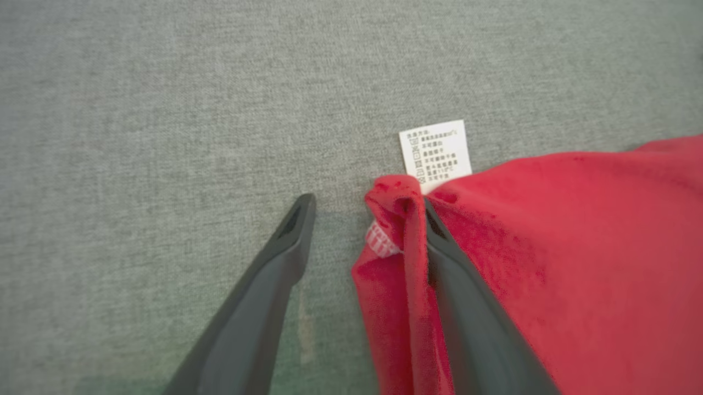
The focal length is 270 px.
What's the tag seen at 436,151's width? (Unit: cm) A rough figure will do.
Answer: Close to 3 centimetres.
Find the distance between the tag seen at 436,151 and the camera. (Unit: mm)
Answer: 106 millimetres.
